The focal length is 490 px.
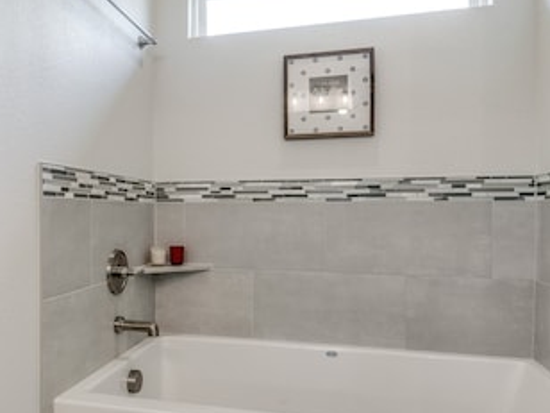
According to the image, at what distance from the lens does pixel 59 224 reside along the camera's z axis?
142cm

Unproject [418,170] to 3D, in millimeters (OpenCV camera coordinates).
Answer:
(577, -148, 2268)

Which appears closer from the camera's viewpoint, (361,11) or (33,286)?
(33,286)

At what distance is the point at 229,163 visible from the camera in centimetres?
233

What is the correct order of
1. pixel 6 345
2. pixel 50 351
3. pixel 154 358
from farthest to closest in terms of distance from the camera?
1. pixel 154 358
2. pixel 50 351
3. pixel 6 345

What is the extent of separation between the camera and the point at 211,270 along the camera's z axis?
232 centimetres

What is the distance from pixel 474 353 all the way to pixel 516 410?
0.25 metres

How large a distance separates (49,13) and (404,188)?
5.17ft

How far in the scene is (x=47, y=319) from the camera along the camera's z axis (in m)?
1.34

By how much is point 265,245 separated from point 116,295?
29.6 inches

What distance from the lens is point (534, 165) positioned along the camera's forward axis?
2223 mm

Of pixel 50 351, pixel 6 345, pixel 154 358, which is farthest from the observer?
pixel 154 358

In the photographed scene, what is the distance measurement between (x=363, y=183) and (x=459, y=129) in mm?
435

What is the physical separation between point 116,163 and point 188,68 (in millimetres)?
693

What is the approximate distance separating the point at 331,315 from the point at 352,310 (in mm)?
94

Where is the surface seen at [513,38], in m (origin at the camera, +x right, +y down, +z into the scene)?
(0.92, -0.68, 2.26)

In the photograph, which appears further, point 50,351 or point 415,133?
point 415,133

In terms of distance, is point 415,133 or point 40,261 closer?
point 40,261

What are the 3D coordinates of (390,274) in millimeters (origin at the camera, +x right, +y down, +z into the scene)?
(464, 295, 2255)

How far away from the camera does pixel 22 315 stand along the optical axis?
1.22 meters

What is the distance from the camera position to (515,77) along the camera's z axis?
2253mm

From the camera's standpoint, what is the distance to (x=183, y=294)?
231 cm

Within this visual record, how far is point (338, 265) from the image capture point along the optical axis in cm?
227
